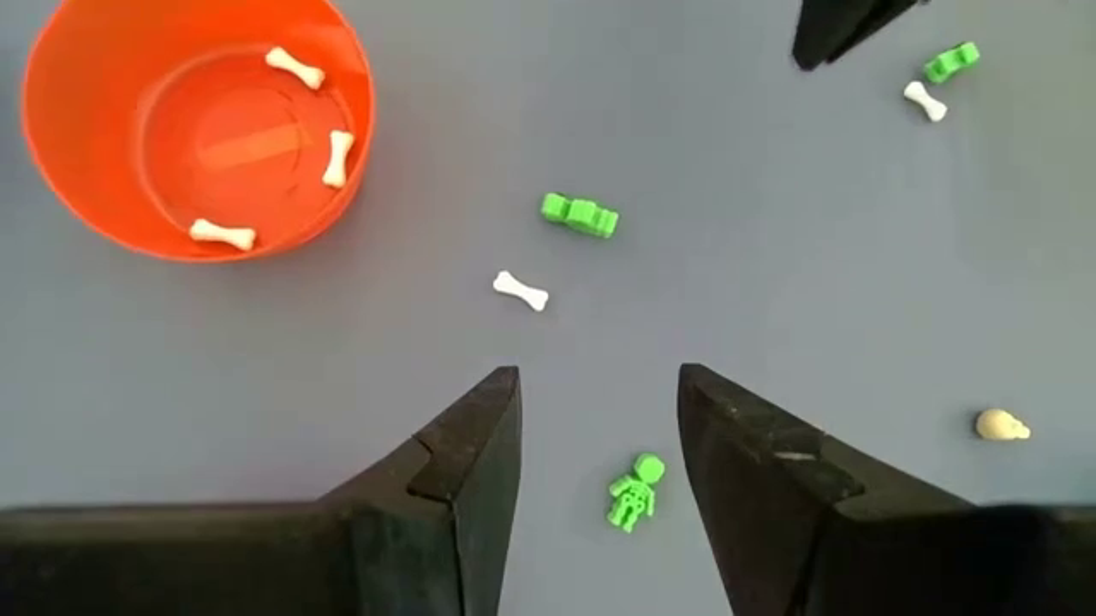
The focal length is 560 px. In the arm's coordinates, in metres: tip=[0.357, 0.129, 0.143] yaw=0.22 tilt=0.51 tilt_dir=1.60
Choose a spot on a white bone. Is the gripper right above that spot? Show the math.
White bone: pixel (507, 284)
Going straight down, the gripper lands at: (534, 391)
Gap right in the picture: about -0.013 m
Gap up in the picture: about 0.047 m
Picture right, in the arm's axes = (cos(yaw), sin(yaw)) = (cos(0.22), sin(0.22)) = (0.976, 0.218)
Picture up, in the arm's axes = (-sin(yaw), cos(yaw)) = (-0.218, 0.976)
Move = gap right * picture right + gap up * picture up = -0.013 * (0.976, 0.218) + 0.047 * (-0.218, 0.976) = (-0.023, 0.043) m
New position = tip + move = (0.357, 0.129) + (-0.023, 0.043) = (0.334, 0.172) m
Distance to move = sqrt((-0.023)^2 + 0.043^2) = 0.049 m
Lined up (within 0.02 m)? 0.049 >= 0.02, so no
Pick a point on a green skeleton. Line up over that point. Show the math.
Green skeleton: pixel (634, 488)
Going straight down, the gripper lands at: (534, 391)
Gap right in the picture: about 0.044 m
Gap up in the picture: about -0.043 m
Picture right, in the arm's axes = (cos(yaw), sin(yaw)) = (cos(0.22), sin(0.22)) = (0.976, 0.218)
Picture up, in the arm's axes = (-sin(yaw), cos(yaw)) = (-0.218, 0.976)
Move = gap right * picture right + gap up * picture up = 0.044 * (0.976, 0.218) + (-0.043) * (-0.218, 0.976) = (0.052, -0.032) m
New position = tip + move = (0.357, 0.129) + (0.052, -0.032) = (0.409, 0.097) m
Distance to move = sqrt(0.052^2 + (-0.032)^2) = 0.061 m
Already lined up (within 0.02 m)? 0.061 >= 0.02, so no
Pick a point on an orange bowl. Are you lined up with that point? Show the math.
Orange bowl: pixel (177, 130)
Going straight down, the gripper lands at: (534, 391)
Gap right in the picture: about -0.157 m
Gap up in the picture: about 0.109 m
Picture right, in the arm's axes = (cos(yaw), sin(yaw)) = (cos(0.22), sin(0.22)) = (0.976, 0.218)
Picture up, in the arm's axes = (-sin(yaw), cos(yaw)) = (-0.218, 0.976)
Move = gap right * picture right + gap up * picture up = -0.157 * (0.976, 0.218) + 0.109 * (-0.218, 0.976) = (-0.177, 0.072) m
New position = tip + move = (0.357, 0.129) + (-0.177, 0.072) = (0.180, 0.201) m
Distance to move = sqrt((-0.177)^2 + 0.072^2) = 0.191 m
Lined up (within 0.02 m)? 0.191 >= 0.02, so no
